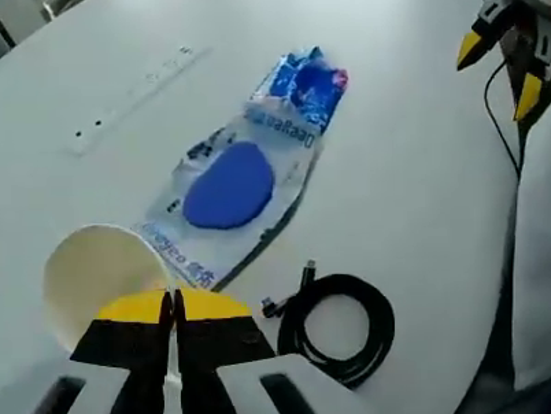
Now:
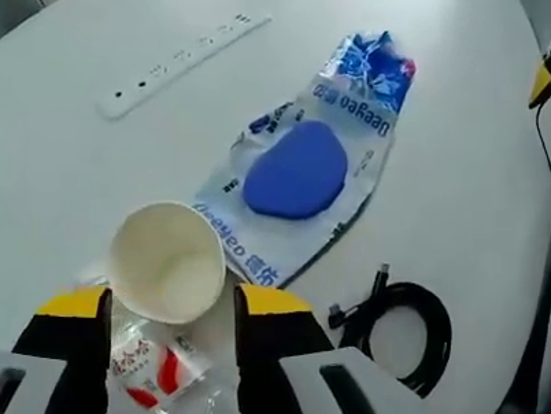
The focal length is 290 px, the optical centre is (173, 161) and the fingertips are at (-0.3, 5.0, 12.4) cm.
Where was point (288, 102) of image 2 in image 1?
[221, 127]
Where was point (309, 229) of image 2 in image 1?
[240, 236]
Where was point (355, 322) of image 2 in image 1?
[289, 313]
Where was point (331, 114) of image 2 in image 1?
[259, 133]
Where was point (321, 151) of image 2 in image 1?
[249, 168]
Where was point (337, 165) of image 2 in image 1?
[264, 178]
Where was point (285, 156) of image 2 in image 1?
[218, 177]
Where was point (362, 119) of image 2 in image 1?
[288, 135]
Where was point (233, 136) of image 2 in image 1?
[174, 162]
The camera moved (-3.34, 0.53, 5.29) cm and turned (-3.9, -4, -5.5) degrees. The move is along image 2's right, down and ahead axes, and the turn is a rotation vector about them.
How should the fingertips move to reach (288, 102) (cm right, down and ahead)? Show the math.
Match in image 1: (221, 127)
Lens distortion: too large to triangulate
Depth by eye ~ 28.4 cm
Right of the camera ~ 12.2 cm
Down from the camera ~ -6.2 cm
Offset = (right, down, depth) - fingertips = (12.2, -6.2, 28.4) - (-0.3, 5.0, 12.4) = (12.5, -11.2, 16.0) cm
Between the fingers? no
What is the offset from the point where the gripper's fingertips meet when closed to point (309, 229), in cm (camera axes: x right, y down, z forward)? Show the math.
Match in image 1: (240, 236)
Lens distortion: too large to triangulate
Depth by eye ~ 21.1 cm
Right of the camera ~ 11.0 cm
Down from the camera ~ 5.5 cm
Offset = (right, down, depth) - fingertips = (11.0, 5.5, 21.1) - (-0.3, 5.0, 12.4) = (11.3, 0.5, 8.7) cm
Between the fingers? no
